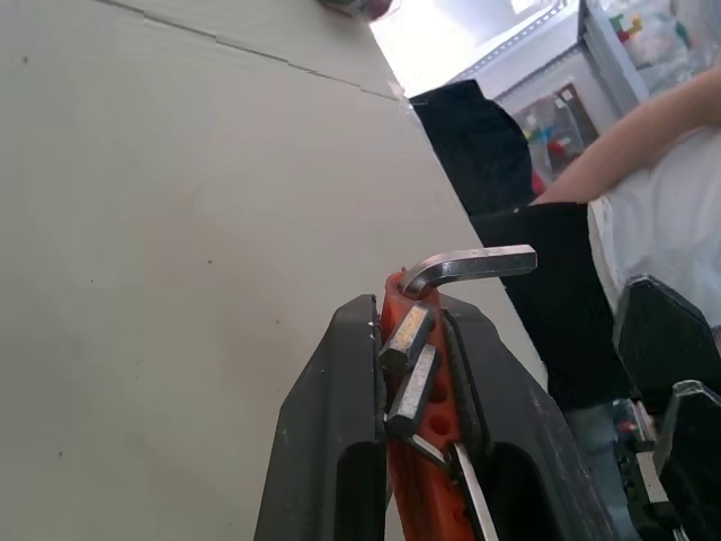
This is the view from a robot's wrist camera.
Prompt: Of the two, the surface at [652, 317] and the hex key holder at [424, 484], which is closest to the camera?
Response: the hex key holder at [424, 484]

